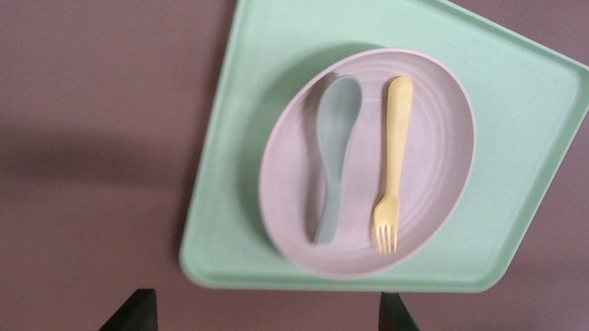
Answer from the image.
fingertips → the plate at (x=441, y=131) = 23 cm.
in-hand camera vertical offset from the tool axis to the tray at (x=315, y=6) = Up 17 cm.
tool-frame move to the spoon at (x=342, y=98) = Right 5 cm, then up 10 cm, then forward 11 cm.
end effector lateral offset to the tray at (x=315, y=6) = Right 3 cm.
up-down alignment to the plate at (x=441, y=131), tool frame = Up 8 cm.
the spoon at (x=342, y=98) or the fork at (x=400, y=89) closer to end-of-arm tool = The spoon.
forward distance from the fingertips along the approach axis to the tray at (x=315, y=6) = 12 cm.
